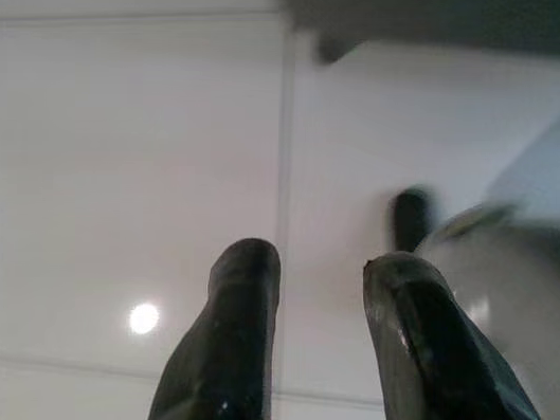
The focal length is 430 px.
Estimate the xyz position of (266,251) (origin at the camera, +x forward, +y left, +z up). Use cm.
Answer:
(9.8, 0.3, -0.9)

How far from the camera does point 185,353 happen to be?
6.8 cm

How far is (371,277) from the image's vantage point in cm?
9.0

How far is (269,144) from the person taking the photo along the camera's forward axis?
2.076ft

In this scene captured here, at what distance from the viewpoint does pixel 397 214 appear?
579mm

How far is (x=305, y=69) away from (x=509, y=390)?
23.73 inches

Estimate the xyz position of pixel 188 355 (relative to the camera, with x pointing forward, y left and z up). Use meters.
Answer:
(0.067, 0.014, -0.023)

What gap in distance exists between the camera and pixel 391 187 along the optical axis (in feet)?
1.943

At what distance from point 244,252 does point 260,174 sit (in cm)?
54.7

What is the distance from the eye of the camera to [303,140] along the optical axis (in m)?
0.634

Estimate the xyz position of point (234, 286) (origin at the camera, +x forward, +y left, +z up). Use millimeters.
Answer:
(80, 8, -14)

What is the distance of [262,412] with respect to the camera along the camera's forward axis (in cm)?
6.2

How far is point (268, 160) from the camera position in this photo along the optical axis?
24.93 inches

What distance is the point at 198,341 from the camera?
6.8 cm
